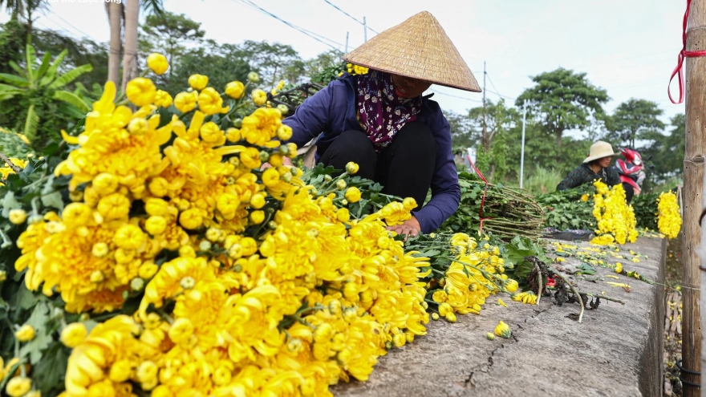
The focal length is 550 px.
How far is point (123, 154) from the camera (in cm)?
85.9
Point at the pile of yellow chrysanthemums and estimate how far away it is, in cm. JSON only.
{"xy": [470, 278], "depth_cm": 148.1}
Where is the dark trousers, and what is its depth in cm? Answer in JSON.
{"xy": [391, 160], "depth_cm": 182.4}
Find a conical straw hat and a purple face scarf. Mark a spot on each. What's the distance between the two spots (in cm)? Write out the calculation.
Conical straw hat: at (417, 53), depth ≈ 170.0 cm
Purple face scarf: at (383, 107), depth ≈ 182.5 cm
Difference in the image plane ≈ 17.8 cm
Depth difference = 182.5 - 170.0 = 12.5 cm
Straight-line distance = √(difference in the image plane² + depth difference²) = √(17.8² + 12.5²) = 21.8 cm
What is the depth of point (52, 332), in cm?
84.9
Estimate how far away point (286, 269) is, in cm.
94.0
